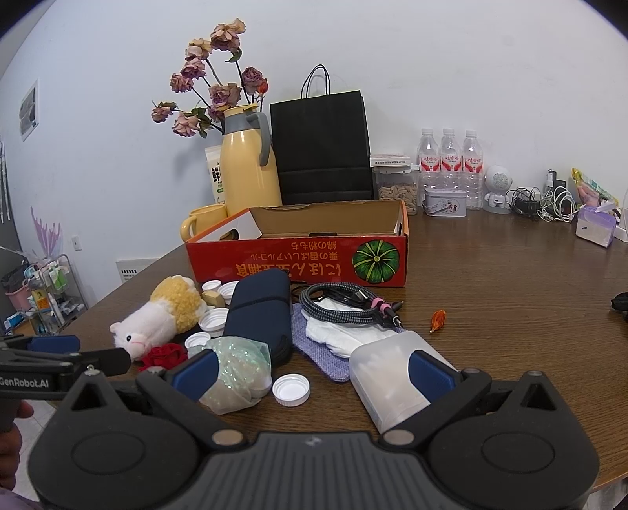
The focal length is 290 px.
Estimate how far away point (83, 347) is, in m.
0.310
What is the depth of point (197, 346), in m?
0.284
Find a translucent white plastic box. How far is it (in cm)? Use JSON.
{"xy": [386, 376], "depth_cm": 18.5}
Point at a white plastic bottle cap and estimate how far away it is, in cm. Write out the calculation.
Position in the image: (291, 389)
Opposite edges: (271, 390), (310, 390)
Span in pixels = 310 - 271 = 39 px
Real span ≈ 3.1 cm
Distance = focal length × real span / span in pixels = 290 × 3.1 / 39 = 23.1 cm
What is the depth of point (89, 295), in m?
1.420
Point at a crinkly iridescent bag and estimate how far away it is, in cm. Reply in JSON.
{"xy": [235, 372], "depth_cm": 19.6}
